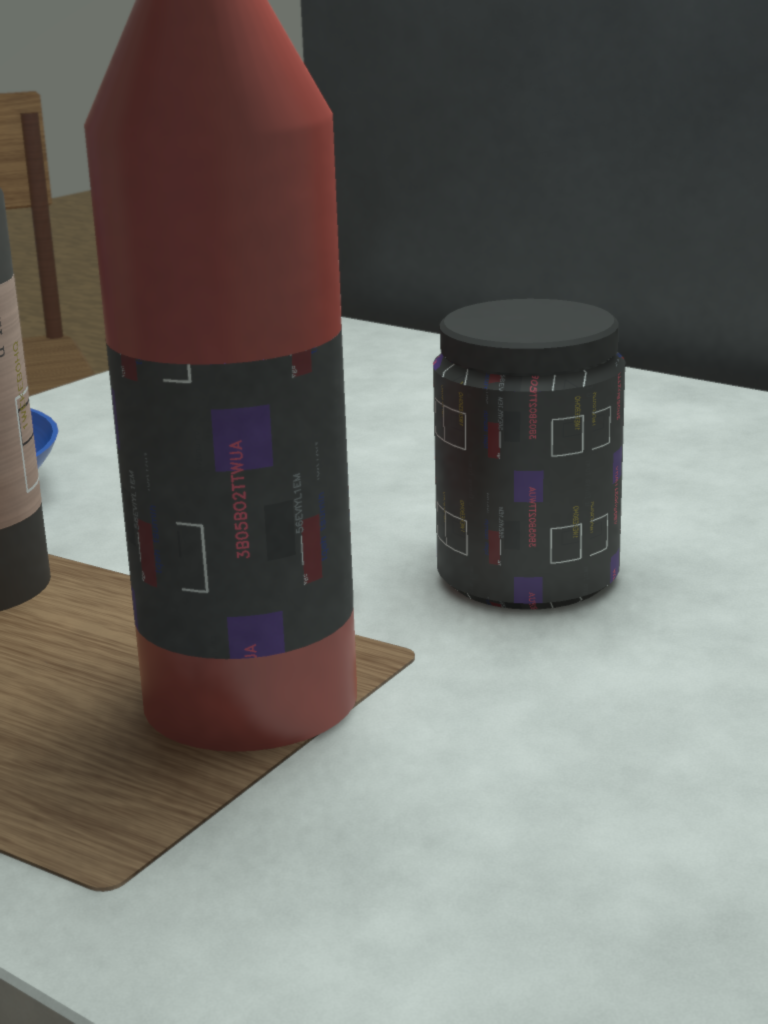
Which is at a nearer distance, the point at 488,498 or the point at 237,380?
the point at 237,380

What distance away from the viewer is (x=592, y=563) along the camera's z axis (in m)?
0.70

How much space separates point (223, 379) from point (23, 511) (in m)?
0.21

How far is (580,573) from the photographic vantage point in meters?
0.70

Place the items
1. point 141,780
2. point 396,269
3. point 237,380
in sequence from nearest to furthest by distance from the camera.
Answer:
1. point 237,380
2. point 141,780
3. point 396,269

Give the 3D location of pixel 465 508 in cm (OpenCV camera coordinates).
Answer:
(3.7, -0.2, 69.6)

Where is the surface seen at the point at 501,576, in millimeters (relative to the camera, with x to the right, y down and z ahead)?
(53, 29, 697)

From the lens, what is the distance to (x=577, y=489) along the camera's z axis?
2.240ft

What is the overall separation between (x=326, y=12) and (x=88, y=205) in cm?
515.3

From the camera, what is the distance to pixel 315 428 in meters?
0.56

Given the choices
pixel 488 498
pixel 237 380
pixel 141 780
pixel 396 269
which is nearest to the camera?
pixel 237 380

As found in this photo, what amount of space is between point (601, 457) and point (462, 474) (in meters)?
0.06

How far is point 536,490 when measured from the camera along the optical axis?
0.68 meters

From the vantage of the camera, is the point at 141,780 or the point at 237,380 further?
the point at 141,780

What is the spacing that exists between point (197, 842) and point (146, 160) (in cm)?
23.5

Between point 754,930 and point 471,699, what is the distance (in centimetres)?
17.4

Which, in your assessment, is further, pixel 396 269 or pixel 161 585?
pixel 396 269

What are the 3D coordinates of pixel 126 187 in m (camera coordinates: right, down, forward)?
(-0.087, -0.110, 0.522)

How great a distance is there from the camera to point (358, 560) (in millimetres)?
765

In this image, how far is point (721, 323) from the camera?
1.04 metres

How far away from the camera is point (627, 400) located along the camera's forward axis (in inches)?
38.88

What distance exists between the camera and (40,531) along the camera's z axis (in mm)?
734

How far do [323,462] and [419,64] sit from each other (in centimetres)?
63.9
